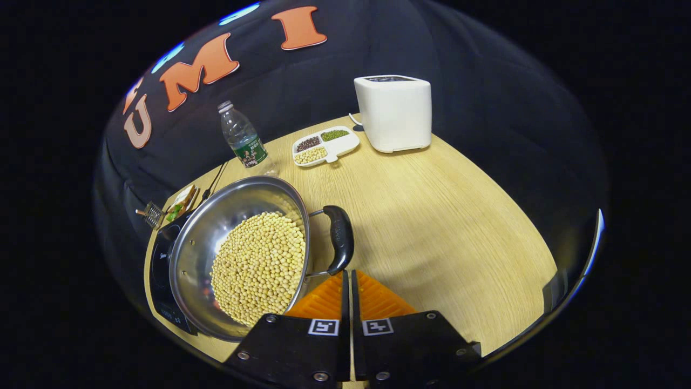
How far into the scene is the counter @ [442, 216], counting from the camera, in centimeters? Leave out the unit.
20.2
How far into the scene is pixel [386, 260], counting from the camera, in centimeters? Leave out the unit.
18.3
How far into the scene is pixel [374, 155], counting from the camera, in centimeters? Leave out the unit.
33.4
How far into the scene is pixel [232, 189], counting from the camera, in centimeters? Leave out the unit.
24.5
How far into the scene is pixel [210, 124], counting from the camera, in centimeters? Leave out the unit.
46.8
How far into the scene is pixel [365, 198], counting from the camera, in centimeters? Leave out the unit.
25.9
